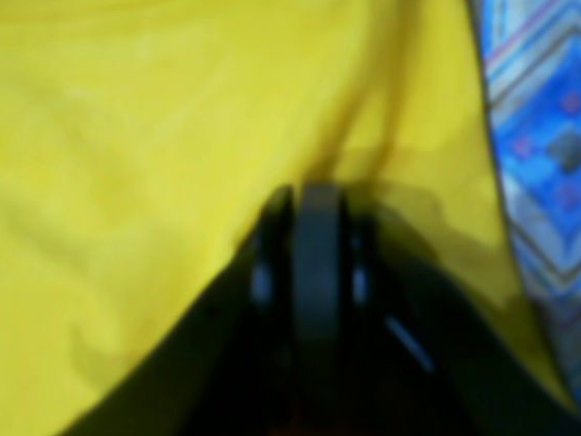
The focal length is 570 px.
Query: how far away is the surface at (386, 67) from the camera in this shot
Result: It's roughly 0.126 m from the lens.
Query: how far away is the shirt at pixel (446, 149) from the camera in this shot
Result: It's roughly 0.120 m from the lens.
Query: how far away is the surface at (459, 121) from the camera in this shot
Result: It's roughly 0.120 m from the lens.
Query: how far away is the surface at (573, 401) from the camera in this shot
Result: It's roughly 0.105 m from the lens.
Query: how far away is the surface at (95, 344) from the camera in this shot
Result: It's roughly 0.131 m from the lens.
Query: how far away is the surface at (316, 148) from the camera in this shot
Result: It's roughly 0.127 m from the lens.
